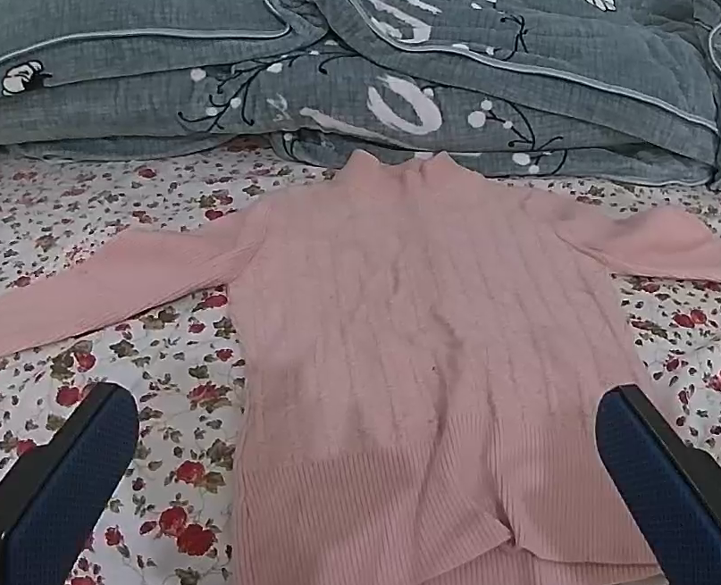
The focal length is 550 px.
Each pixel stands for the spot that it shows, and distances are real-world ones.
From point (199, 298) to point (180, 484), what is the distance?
0.651ft

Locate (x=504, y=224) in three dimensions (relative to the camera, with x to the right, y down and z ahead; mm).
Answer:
(162, -75, 604)

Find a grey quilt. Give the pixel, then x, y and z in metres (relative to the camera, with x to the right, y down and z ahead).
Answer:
(288, 59), at (-0.093, -0.293, 0.647)

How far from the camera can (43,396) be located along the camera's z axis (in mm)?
391

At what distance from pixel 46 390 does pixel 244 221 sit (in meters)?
0.288

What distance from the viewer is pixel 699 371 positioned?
15.62 inches

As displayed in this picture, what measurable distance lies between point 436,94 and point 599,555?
54.6cm

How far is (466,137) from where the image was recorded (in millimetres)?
661

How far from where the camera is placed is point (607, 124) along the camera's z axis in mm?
635

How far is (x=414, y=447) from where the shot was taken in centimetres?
37.2

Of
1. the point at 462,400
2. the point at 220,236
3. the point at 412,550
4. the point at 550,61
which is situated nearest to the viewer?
the point at 412,550

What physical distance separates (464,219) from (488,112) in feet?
0.506

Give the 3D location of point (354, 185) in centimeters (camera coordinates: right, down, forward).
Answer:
(-0.7, -12.5, 63.4)

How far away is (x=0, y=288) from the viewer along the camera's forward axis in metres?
0.492

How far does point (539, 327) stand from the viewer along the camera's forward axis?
46.1cm

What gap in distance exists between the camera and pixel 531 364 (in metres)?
0.426

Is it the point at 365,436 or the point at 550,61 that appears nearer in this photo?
the point at 365,436

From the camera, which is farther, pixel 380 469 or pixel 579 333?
pixel 579 333

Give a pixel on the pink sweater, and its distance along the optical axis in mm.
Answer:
(422, 345), 450 mm
